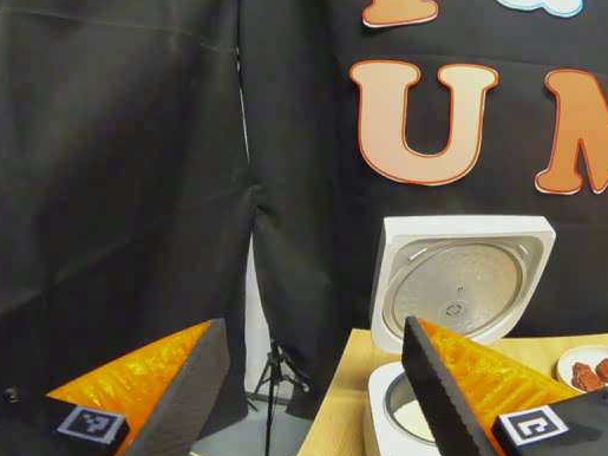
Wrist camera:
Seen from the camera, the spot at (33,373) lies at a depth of 37.4 cm.
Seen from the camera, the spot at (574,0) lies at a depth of 54.0 cm.
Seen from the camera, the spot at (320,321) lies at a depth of 110.3 cm.
